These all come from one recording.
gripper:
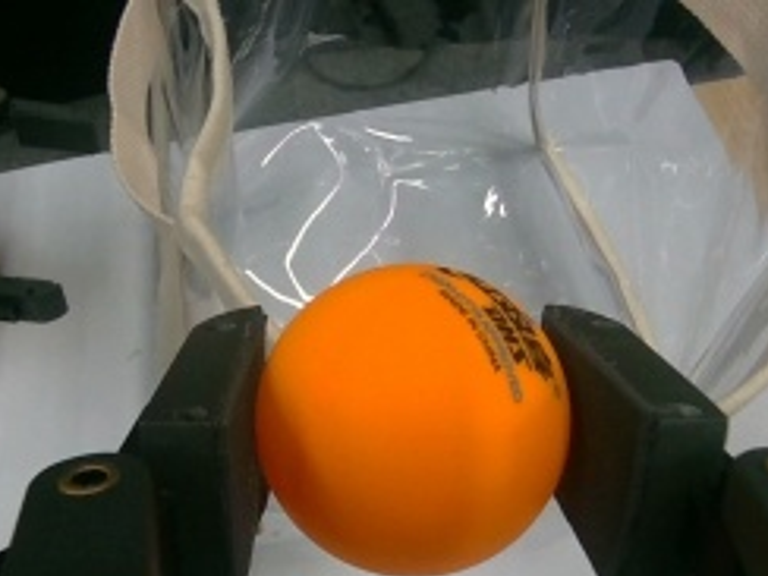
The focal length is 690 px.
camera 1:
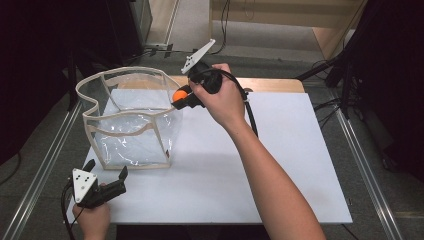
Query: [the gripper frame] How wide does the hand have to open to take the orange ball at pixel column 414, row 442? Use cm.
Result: Roughly 4.1 centimetres
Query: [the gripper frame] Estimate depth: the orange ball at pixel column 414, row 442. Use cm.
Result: Roughly 8.2 centimetres
